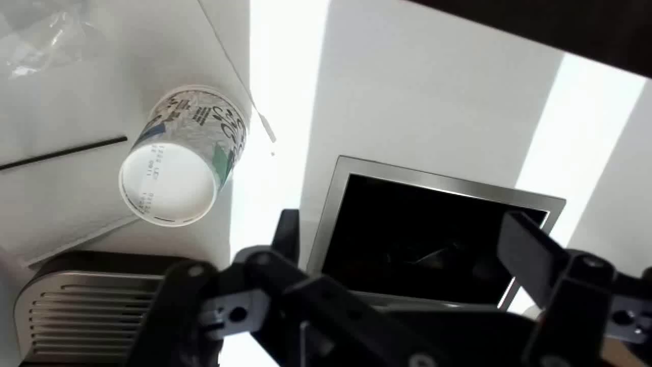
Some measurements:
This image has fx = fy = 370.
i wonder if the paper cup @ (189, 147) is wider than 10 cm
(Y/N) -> N.
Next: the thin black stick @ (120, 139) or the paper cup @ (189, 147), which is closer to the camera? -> paper cup
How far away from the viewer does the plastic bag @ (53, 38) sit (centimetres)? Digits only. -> 30.9
